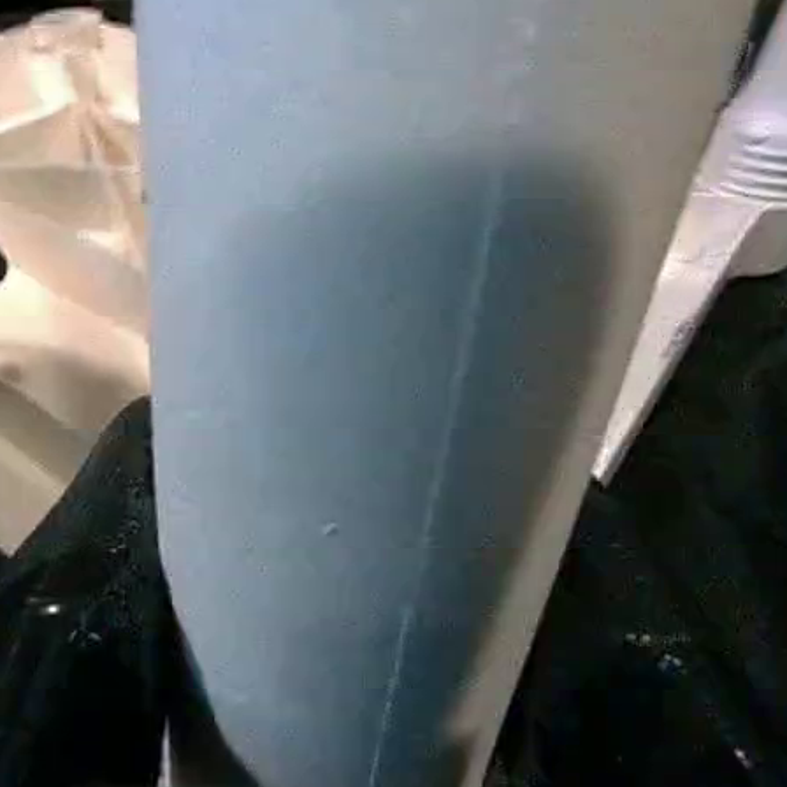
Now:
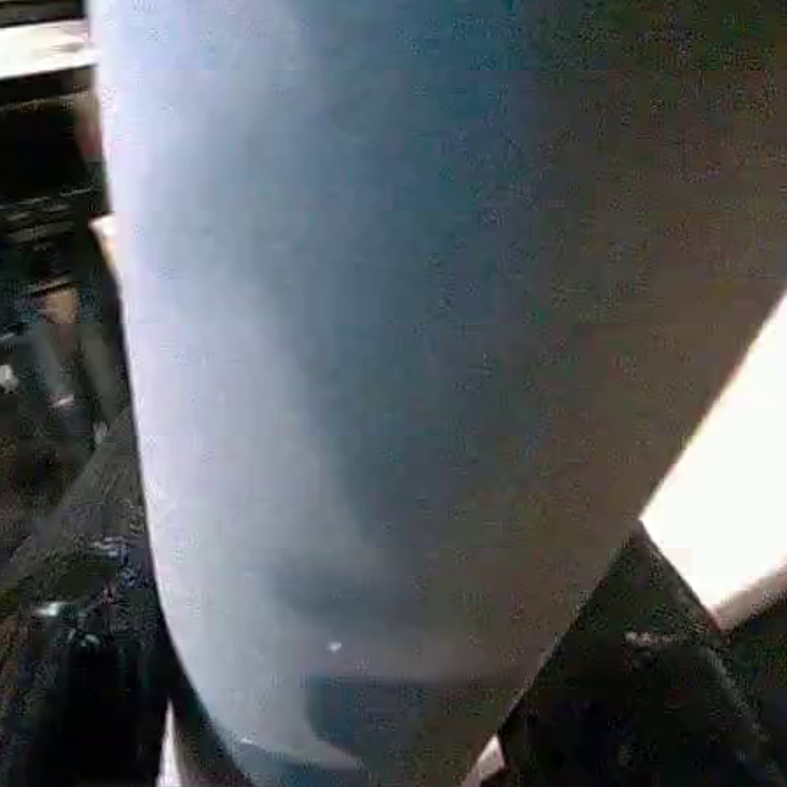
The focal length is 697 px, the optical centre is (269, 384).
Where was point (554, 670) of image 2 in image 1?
on the gripper
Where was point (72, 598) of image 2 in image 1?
on the gripper
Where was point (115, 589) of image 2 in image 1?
on the gripper
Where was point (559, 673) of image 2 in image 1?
on the gripper
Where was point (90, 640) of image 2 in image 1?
on the gripper
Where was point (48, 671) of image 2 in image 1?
on the gripper
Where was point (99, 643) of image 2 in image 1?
on the gripper
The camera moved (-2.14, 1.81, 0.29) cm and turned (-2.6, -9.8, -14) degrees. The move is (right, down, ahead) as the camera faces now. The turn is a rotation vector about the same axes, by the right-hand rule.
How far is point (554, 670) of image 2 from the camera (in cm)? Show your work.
In image 1: it moves with the camera, so can't triangulate
Depth by eye ~ 7.2 cm
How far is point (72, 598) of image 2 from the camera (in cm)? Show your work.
In image 1: it moves with the camera, so can't triangulate
Depth by eye ~ 6.7 cm
